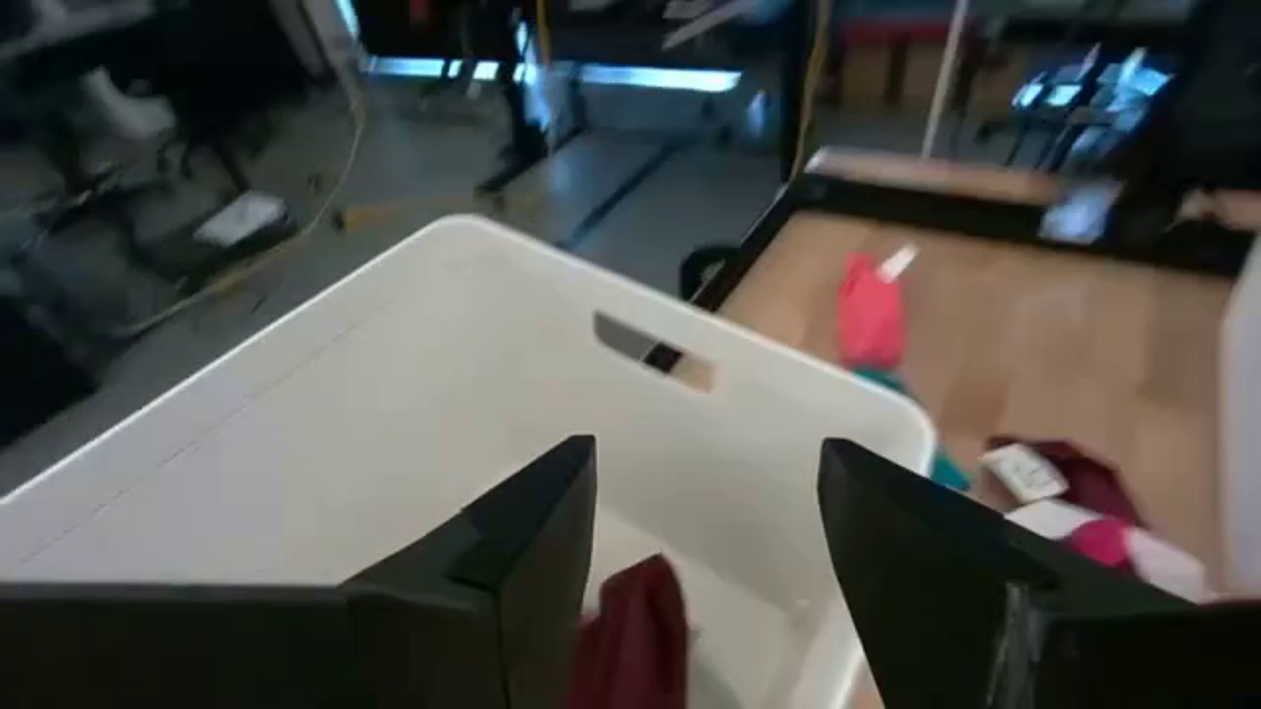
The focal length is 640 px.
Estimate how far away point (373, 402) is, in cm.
39.3
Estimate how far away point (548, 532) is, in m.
0.074
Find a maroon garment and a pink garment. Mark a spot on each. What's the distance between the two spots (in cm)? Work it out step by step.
Maroon garment: pixel (1096, 493), depth ≈ 44.5 cm
Pink garment: pixel (869, 304), depth ≈ 61.5 cm
Offset across the image ≈ 17.8 cm
Depth offset = 61.5 - 44.5 = 17.0 cm
Total distance = sqrt(offset across the image^2 + depth offset^2) = sqrt(17.8^2 + 17.0^2) = 24.6 cm
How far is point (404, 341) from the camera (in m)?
0.397
